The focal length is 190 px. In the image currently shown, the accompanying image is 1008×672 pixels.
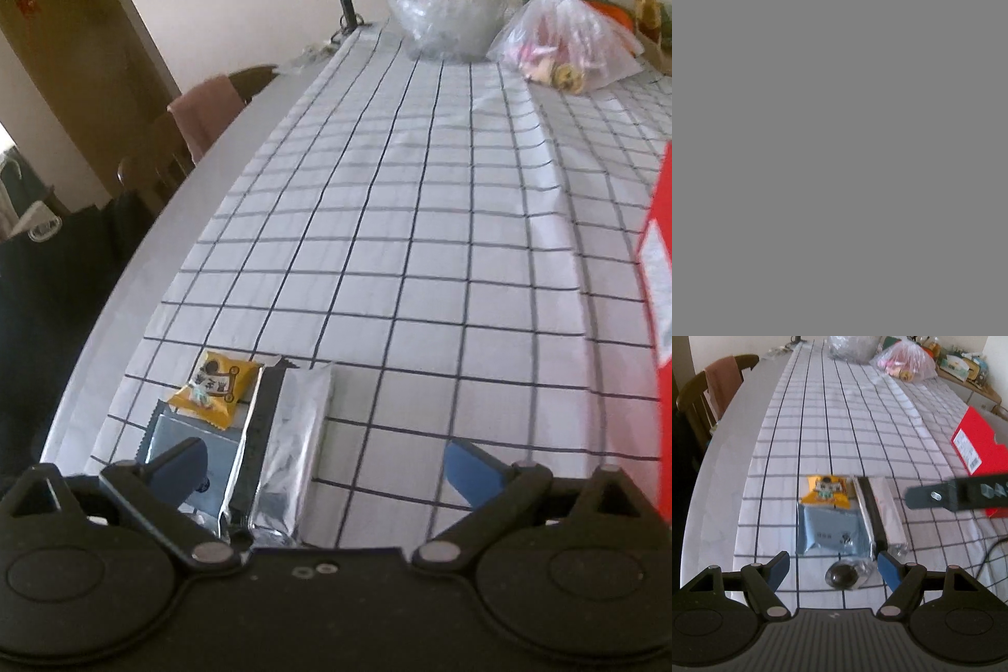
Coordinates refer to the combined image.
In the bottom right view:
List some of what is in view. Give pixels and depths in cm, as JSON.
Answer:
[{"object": "long table", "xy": [714, 481], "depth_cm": 23.9}, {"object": "white grid cloth", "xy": [836, 421], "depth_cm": 34.4}, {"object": "cluttered shelf", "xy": [962, 370], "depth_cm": 69.2}, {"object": "round dark snack", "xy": [842, 577], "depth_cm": 17.8}, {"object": "red box", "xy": [984, 450], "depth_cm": 27.7}, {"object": "wooden chair", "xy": [697, 400], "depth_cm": 45.9}]

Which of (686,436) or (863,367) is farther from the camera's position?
(863,367)

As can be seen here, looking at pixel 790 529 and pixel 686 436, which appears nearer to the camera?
pixel 790 529

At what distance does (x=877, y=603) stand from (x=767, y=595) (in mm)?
154

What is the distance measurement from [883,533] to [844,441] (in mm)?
178

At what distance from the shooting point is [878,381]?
48.7 cm

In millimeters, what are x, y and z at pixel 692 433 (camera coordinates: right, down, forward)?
(-482, -235, 470)

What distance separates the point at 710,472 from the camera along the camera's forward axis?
0.25 meters

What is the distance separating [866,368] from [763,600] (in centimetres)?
74.4

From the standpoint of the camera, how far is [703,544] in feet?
0.62

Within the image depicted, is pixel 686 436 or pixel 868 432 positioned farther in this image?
pixel 686 436

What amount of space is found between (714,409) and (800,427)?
0.56 m

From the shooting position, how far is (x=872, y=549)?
0.652 feet

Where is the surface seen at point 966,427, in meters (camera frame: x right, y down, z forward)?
(0.263, -0.159, 0.316)

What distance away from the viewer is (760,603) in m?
0.06

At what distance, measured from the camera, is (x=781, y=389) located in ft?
1.32

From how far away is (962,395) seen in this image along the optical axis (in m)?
0.78

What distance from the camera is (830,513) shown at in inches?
8.41
